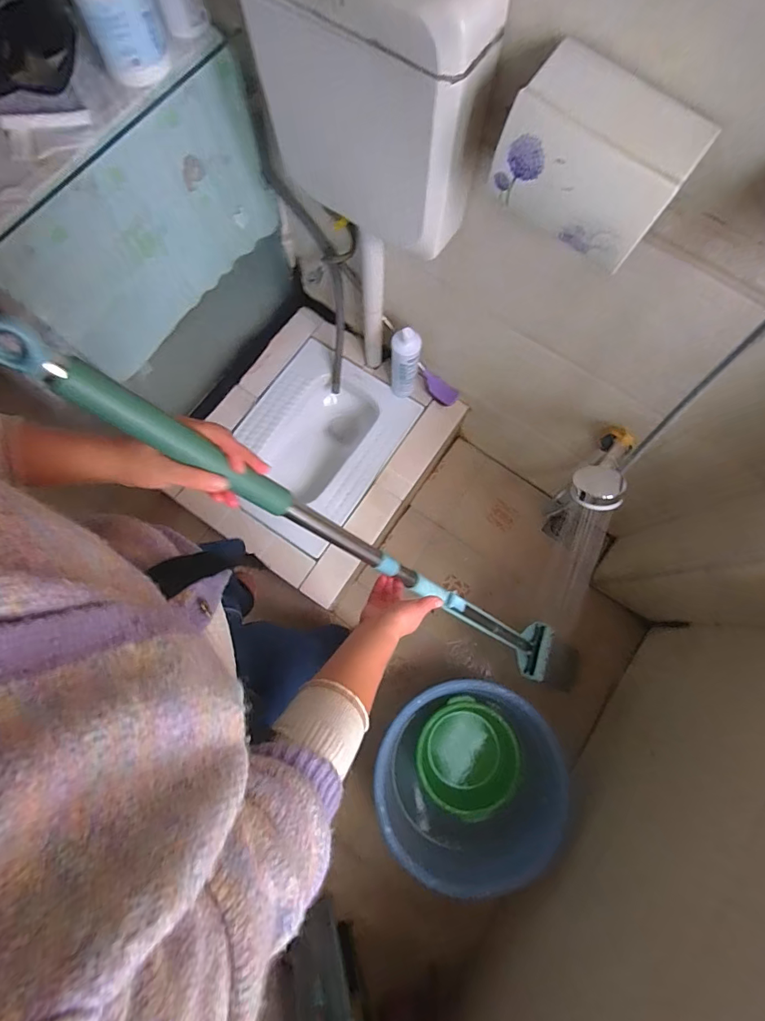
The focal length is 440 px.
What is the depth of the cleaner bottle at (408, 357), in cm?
122.0
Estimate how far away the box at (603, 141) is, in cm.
52.5
